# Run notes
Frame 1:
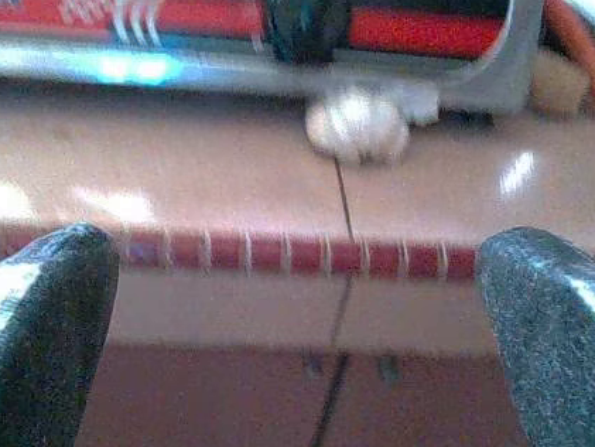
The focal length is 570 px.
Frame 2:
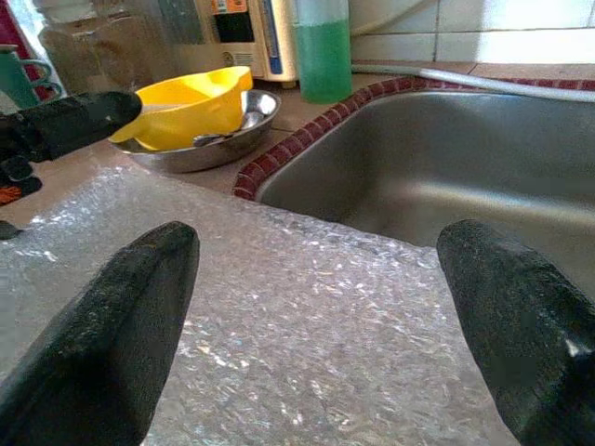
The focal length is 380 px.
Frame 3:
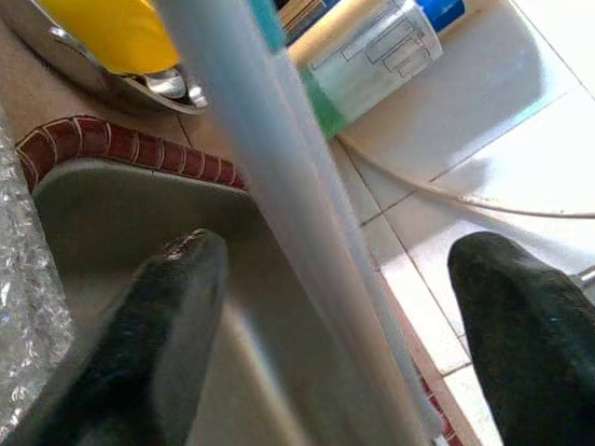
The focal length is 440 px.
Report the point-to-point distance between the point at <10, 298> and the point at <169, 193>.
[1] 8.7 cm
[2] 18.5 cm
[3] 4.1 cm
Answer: [2] 18.5 cm
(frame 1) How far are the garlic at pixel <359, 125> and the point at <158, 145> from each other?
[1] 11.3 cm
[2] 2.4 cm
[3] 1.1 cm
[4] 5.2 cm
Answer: [1] 11.3 cm
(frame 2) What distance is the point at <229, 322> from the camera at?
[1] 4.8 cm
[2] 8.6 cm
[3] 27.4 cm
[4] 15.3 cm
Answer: [4] 15.3 cm
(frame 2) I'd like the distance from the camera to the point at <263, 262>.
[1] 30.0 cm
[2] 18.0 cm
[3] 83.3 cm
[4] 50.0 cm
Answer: [2] 18.0 cm
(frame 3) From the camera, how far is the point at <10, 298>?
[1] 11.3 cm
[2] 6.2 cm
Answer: [1] 11.3 cm
